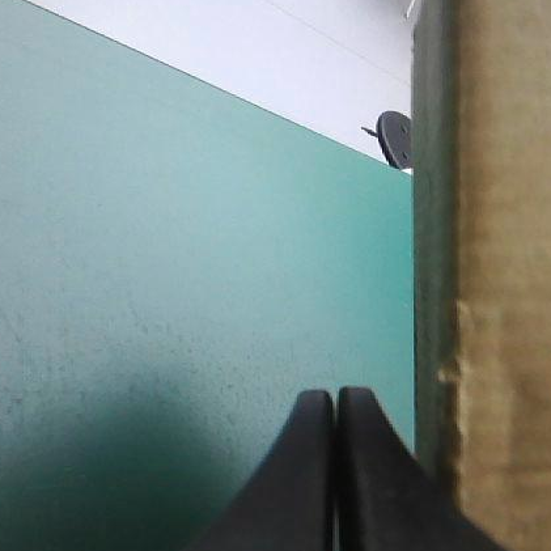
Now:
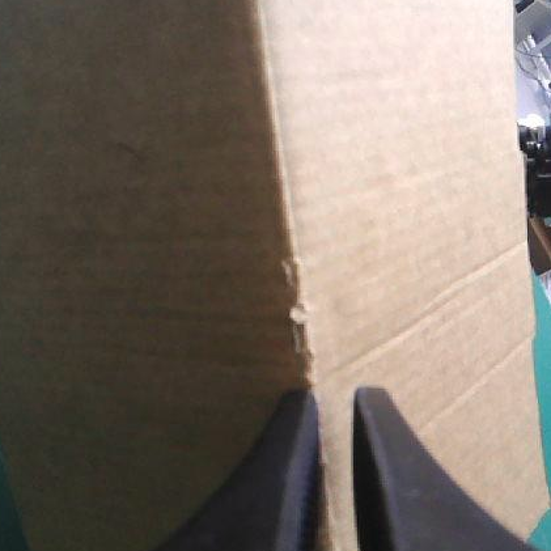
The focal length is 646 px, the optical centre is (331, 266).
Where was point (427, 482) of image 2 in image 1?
on the gripper
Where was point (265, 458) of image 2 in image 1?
on the gripper
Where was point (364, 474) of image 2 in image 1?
on the gripper
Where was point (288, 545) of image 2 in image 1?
on the gripper
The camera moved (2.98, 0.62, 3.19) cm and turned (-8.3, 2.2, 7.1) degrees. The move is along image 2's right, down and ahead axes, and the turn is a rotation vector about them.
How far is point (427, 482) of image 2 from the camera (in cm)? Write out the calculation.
Match in image 1: it moves with the camera, so can't triangulate
Estimated depth: about 8.4 cm
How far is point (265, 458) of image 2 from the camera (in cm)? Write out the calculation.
Match in image 1: it moves with the camera, so can't triangulate
Estimated depth: about 9.0 cm
